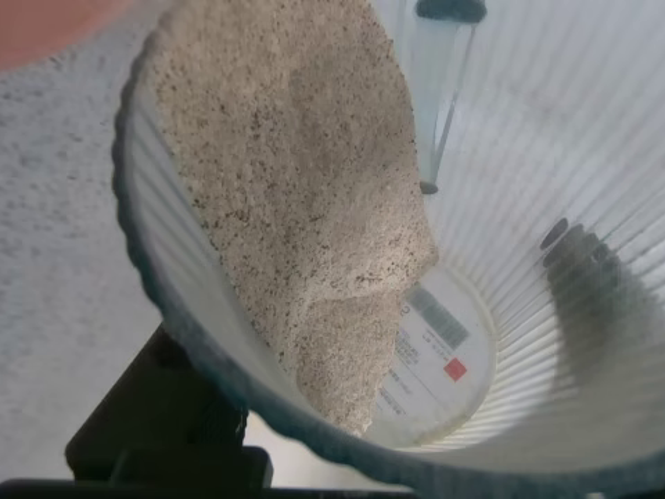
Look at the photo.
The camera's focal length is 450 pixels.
Tell me how far into the scene the spot at pixel (100,424) sits, measured from the camera.
a) 11 cm
b) 5 cm
c) 7 cm
c

Is the camera more than 4 cm away from the spot at pixel (123,419)?
a) Yes
b) No
a

From the camera, how far is the spot at pixel (94,234)?
a) 29 cm
b) 60 cm
a

The spot at pixel (76,268) vs the spot at pixel (129,351), which is nearer the lens?
a) the spot at pixel (129,351)
b) the spot at pixel (76,268)
b

Find the distance between the spot at pixel (72,244) and the camera.
a) 17 cm
b) 71 cm
c) 44 cm
d) 27 cm
d

How much distance separates the camera from the spot at pixel (24,247)?
a) 24 cm
b) 17 cm
a

